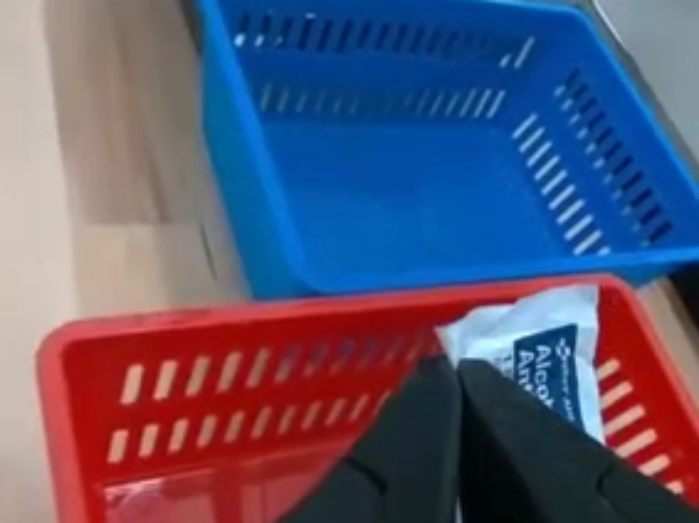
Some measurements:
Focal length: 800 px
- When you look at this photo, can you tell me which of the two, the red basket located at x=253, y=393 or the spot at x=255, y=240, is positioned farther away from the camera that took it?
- the spot at x=255, y=240
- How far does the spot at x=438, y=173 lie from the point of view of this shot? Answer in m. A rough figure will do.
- 0.30 metres
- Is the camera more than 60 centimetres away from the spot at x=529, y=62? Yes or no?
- no
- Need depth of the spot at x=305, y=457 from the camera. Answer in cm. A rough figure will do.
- 22 centimetres
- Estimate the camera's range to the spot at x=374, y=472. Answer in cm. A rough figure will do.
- 7 centimetres
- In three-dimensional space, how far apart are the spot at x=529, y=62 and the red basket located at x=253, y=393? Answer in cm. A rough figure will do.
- 18 centimetres
